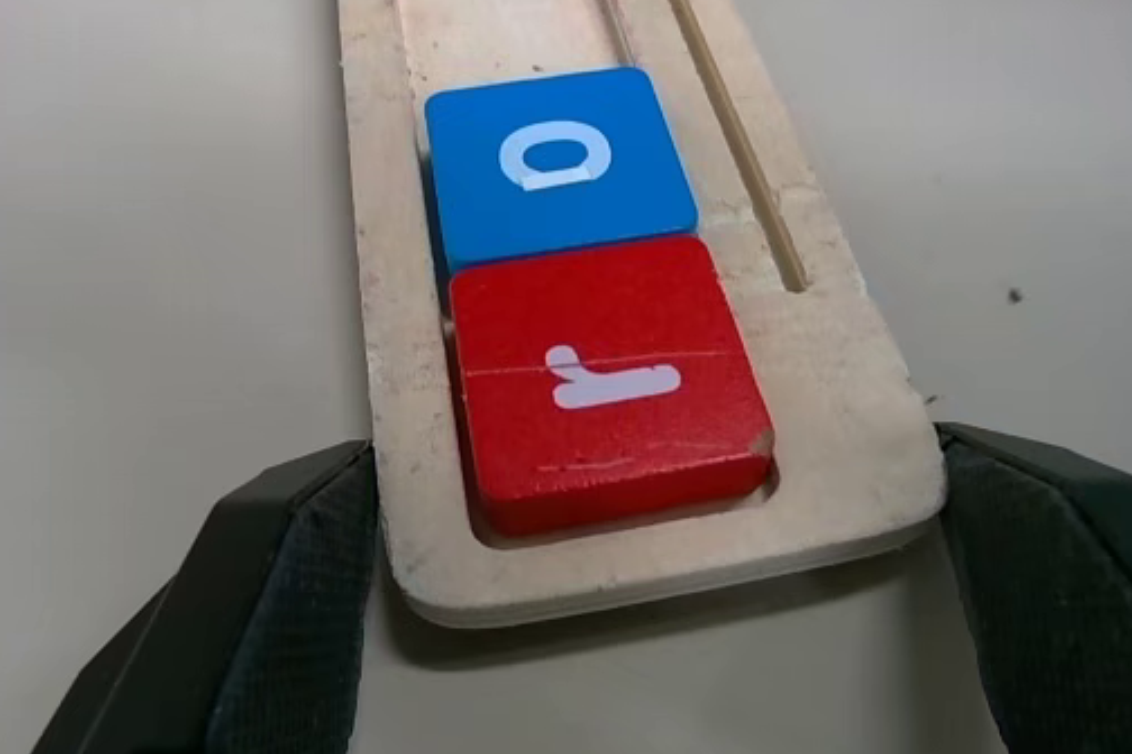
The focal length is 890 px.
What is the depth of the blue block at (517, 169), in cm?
11.5
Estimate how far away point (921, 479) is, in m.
0.10
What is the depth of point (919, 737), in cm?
9.3
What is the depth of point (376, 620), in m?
0.10
